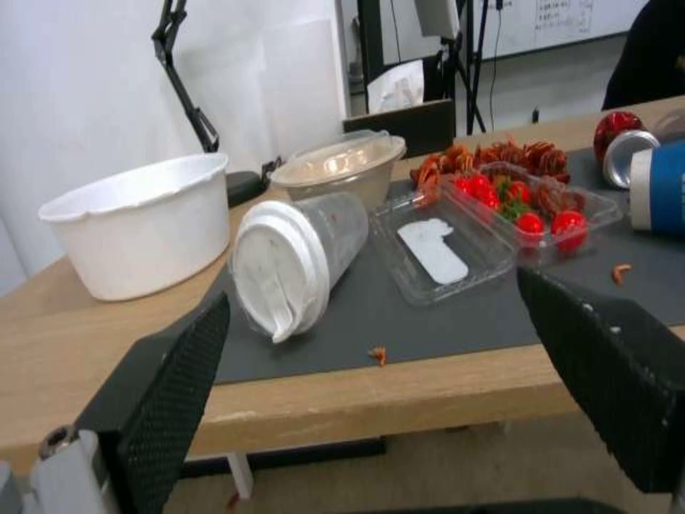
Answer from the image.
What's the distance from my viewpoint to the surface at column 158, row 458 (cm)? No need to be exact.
8 cm
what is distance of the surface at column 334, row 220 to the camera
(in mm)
322 mm
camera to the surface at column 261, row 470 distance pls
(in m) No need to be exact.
1.19 m
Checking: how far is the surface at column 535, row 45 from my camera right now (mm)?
2357 mm
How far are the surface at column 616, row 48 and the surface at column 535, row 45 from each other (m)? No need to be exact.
0.69 m
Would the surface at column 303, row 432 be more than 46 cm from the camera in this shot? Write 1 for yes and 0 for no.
0
